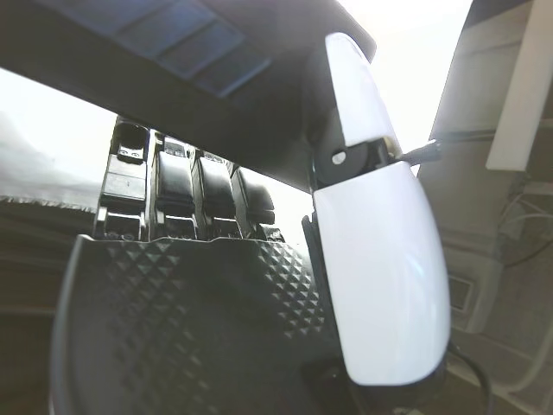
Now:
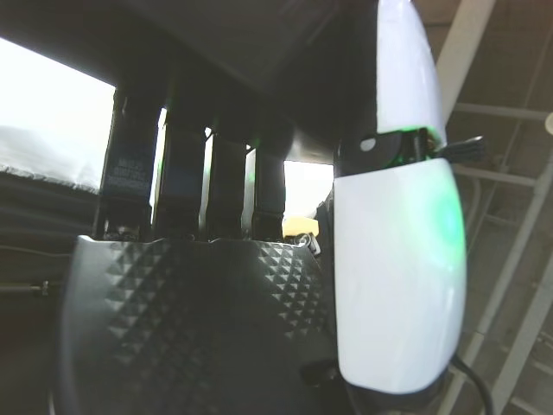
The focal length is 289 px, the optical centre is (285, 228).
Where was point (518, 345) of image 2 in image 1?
out of view
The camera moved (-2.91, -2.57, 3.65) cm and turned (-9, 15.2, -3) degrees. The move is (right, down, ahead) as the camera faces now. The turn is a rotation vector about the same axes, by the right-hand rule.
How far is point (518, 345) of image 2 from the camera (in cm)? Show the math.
Same point in image 1: out of view, so can't triangulate
Depth ≈ 177.5 cm
